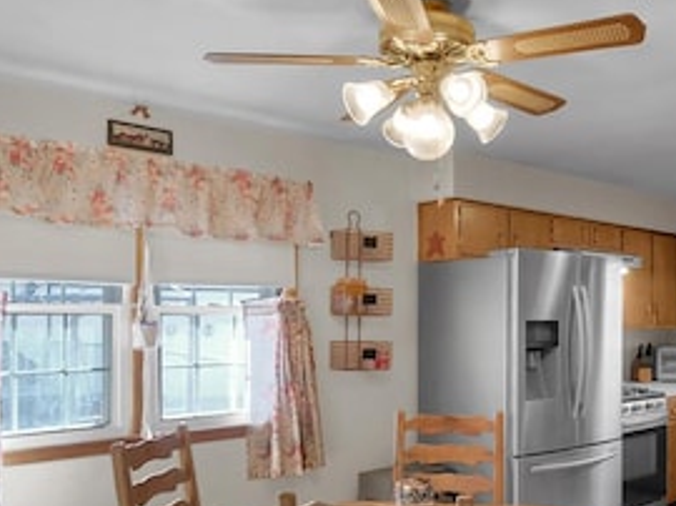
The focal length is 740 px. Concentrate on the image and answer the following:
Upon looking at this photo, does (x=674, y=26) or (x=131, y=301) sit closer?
(x=674, y=26)

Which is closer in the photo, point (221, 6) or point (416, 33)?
point (416, 33)

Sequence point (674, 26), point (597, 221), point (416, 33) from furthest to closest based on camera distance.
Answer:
point (597, 221)
point (674, 26)
point (416, 33)

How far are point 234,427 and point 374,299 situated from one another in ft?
3.27

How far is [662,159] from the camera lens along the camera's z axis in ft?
14.0

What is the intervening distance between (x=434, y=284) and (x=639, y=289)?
202 centimetres

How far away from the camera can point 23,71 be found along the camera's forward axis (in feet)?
10.3

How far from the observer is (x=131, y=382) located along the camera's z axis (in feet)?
11.2

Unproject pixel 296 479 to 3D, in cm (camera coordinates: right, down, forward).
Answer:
(-20, 117, 373)

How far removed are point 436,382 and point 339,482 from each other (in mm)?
776

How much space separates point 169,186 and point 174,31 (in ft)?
3.33

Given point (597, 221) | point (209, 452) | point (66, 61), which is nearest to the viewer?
point (66, 61)

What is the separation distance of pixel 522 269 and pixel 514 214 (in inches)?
28.0

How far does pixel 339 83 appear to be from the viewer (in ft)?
10.2

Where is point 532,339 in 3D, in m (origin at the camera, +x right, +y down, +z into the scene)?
(1.06, 0.47, 3.86)

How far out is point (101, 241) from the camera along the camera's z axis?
11.1 ft

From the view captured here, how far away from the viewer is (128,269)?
3.43m

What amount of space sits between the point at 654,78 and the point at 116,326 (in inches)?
98.4

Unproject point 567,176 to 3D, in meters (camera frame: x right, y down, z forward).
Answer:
(1.52, -0.49, 4.79)

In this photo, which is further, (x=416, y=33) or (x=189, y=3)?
(x=189, y=3)

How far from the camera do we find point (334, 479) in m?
3.86

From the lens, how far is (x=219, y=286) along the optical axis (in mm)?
3672

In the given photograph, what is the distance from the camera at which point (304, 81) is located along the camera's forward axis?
3064mm
